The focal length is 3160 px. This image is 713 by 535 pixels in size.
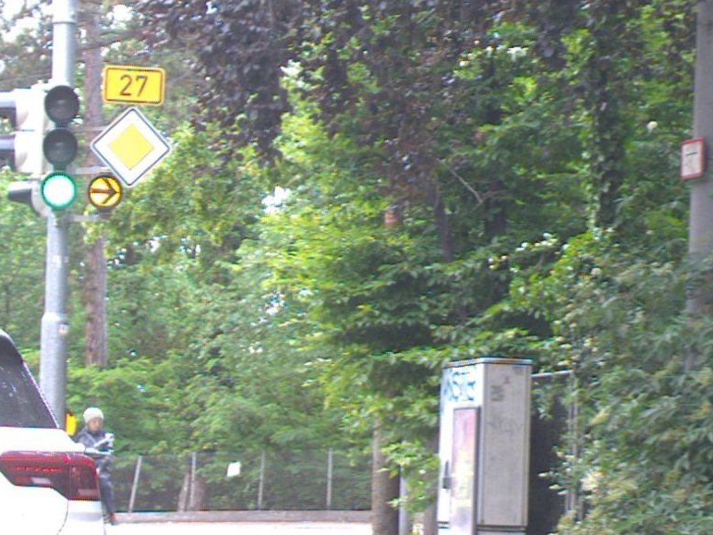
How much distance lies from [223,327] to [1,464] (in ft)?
162

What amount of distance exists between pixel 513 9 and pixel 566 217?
4066 millimetres

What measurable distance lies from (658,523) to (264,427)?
4043cm

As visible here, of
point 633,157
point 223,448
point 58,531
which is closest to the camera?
point 58,531

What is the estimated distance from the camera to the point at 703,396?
16423 mm

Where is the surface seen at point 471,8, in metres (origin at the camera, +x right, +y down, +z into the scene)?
(0.65, -1.44, 17.77)

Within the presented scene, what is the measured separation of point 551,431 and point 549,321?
165 centimetres

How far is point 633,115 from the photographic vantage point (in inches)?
751

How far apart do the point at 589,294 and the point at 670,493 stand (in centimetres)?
306

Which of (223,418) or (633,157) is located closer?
(633,157)

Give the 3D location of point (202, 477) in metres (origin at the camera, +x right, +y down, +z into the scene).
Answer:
(-2.99, 4.04, 61.54)

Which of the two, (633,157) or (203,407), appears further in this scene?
(203,407)

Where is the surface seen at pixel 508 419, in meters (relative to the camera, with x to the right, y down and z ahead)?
(0.94, 0.94, 19.57)

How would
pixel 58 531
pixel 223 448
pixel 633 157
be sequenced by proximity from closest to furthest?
pixel 58 531, pixel 633 157, pixel 223 448

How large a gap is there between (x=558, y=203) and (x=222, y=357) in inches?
1490

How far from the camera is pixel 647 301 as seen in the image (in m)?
17.2

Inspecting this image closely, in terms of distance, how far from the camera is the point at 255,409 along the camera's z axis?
54744 millimetres

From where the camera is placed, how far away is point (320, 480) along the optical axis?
56.8m

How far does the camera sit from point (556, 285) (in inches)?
834

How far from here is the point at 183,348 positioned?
214 ft

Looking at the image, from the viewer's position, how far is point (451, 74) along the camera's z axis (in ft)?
59.2

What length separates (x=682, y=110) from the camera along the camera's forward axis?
22004 millimetres
